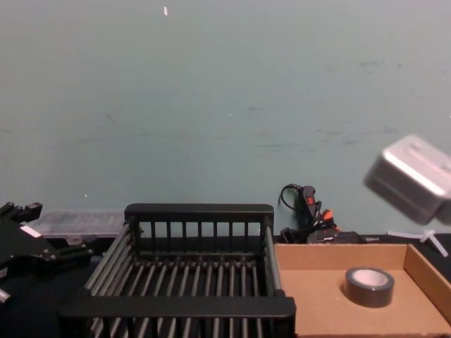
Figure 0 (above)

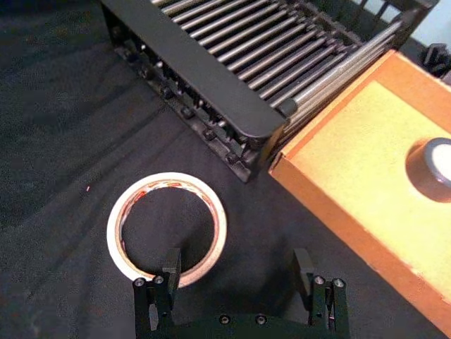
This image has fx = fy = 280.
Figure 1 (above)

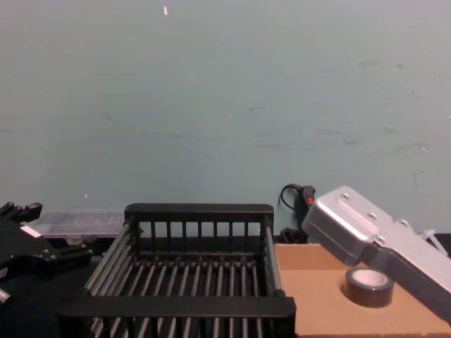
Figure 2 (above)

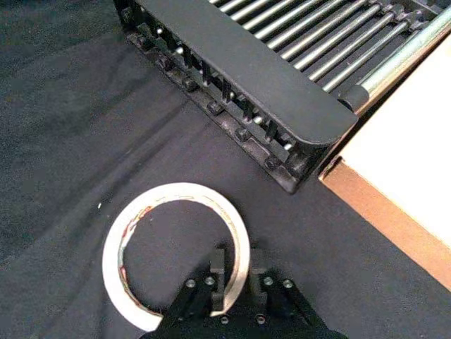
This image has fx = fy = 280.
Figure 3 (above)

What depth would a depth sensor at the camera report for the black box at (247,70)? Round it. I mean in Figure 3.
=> 14 centimetres
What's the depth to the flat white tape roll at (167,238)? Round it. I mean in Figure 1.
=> 22 centimetres
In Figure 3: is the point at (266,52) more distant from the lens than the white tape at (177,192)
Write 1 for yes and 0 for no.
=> 0
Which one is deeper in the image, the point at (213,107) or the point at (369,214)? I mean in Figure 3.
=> the point at (213,107)
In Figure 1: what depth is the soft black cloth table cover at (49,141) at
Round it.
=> 25 centimetres
